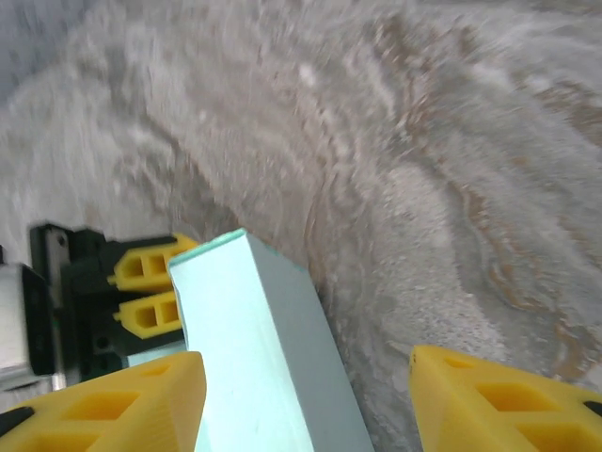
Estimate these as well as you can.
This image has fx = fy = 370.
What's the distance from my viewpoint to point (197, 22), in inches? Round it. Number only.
17
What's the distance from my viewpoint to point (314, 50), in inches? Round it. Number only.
14
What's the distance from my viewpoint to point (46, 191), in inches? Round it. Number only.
17
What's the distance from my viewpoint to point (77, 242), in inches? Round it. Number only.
8
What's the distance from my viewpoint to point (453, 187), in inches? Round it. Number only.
10
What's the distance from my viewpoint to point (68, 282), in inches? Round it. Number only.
7
